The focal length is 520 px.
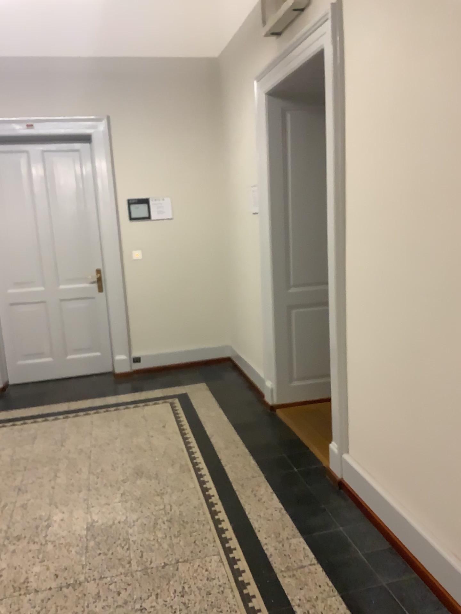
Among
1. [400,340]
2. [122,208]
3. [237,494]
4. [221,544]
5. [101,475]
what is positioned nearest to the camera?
[400,340]

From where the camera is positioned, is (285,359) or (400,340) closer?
(400,340)

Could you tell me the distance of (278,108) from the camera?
3.61 metres

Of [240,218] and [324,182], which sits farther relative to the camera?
[240,218]

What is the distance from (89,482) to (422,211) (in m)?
2.37

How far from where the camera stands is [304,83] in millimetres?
3496

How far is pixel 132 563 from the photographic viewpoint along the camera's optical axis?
232cm

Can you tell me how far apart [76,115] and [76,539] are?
3748 millimetres

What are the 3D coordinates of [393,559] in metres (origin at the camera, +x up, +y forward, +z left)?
(-1.12, 2.23, -0.71)

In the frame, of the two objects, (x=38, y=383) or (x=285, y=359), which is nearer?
(x=285, y=359)

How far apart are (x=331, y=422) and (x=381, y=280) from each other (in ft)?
3.30

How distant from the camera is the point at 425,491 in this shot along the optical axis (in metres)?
2.10

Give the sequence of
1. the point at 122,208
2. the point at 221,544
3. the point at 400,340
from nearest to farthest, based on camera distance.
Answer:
the point at 400,340, the point at 221,544, the point at 122,208

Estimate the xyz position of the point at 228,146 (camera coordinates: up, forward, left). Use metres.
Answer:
(1.40, 4.68, 0.01)

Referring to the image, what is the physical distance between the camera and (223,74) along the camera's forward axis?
4.74 metres

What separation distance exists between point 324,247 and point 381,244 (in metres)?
1.57

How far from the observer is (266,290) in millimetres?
3840

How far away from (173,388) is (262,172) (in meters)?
2.10

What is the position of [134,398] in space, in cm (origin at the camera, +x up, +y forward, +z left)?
(-84, 445, 82)

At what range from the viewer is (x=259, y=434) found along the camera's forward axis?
3592 mm

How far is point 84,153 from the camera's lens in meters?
4.93

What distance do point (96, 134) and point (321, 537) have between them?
3.95 metres

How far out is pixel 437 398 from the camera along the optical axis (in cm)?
197
